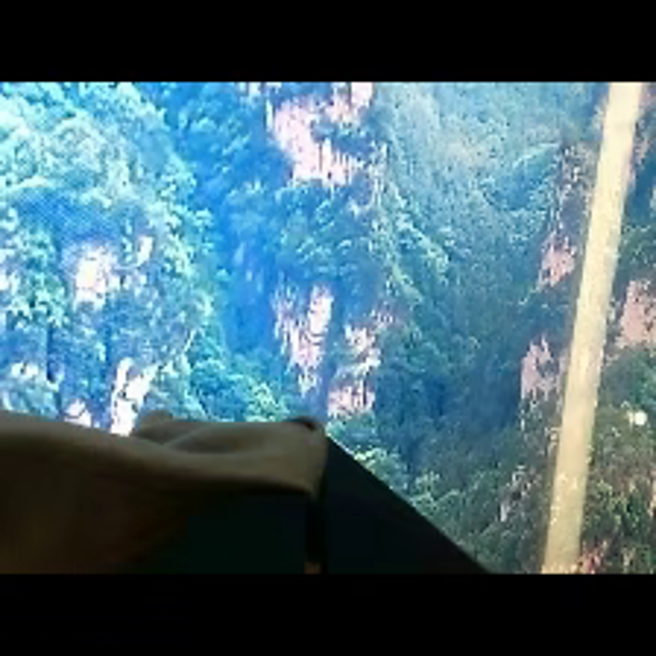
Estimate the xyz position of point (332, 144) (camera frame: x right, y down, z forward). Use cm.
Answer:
(1.3, -9.6, 34.5)

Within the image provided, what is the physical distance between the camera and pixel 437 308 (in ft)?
1.229

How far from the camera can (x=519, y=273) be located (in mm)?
393

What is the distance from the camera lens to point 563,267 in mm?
405

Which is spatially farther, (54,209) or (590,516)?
(590,516)

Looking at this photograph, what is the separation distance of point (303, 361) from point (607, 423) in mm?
200

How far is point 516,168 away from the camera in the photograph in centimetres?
38.7

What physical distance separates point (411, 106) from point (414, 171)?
32 millimetres

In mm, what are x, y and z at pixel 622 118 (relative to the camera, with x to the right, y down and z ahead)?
(187, -131, 416)

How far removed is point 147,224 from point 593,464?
0.291 meters

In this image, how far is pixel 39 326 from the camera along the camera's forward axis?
0.301 meters

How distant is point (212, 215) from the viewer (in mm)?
326

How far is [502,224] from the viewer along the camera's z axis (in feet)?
1.270

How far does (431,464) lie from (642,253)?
187 mm

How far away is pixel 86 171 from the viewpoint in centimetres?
30.4

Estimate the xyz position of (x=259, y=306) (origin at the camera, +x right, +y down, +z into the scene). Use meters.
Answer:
(-0.022, -0.016, 0.337)

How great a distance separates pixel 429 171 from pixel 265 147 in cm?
9.0

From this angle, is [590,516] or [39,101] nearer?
[39,101]

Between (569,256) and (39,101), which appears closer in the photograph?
(39,101)

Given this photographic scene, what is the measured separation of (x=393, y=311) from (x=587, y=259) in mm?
131

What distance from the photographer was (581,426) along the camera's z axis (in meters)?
0.414
